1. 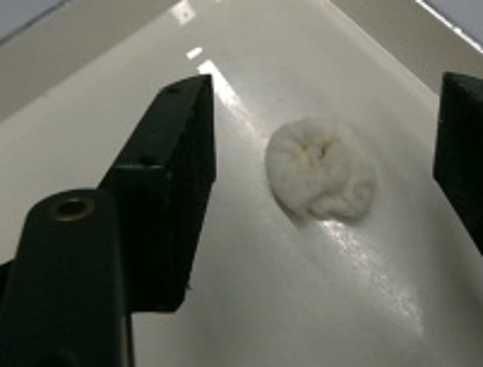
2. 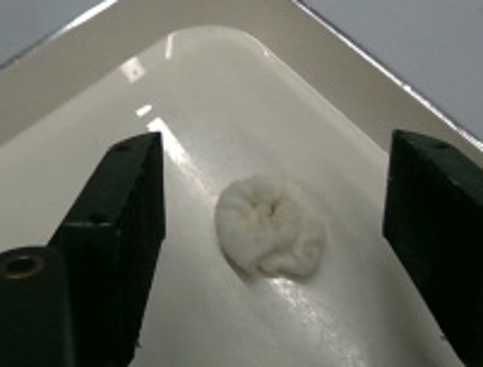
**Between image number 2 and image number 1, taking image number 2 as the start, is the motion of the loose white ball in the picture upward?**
yes

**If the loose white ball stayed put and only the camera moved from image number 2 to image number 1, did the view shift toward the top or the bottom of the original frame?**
the bottom

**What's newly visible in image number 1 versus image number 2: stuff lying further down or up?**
down

